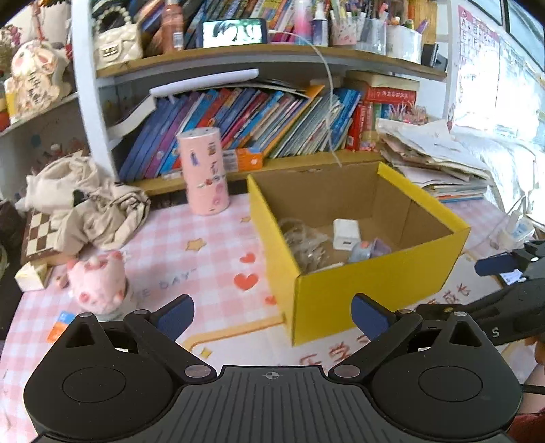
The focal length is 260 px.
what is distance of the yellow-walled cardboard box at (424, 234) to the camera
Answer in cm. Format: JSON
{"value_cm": 33.3}
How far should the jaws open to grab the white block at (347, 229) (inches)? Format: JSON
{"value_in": 1.7}
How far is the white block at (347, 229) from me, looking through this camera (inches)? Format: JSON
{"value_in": 15.7}
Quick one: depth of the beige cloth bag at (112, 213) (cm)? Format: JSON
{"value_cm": 42.2}
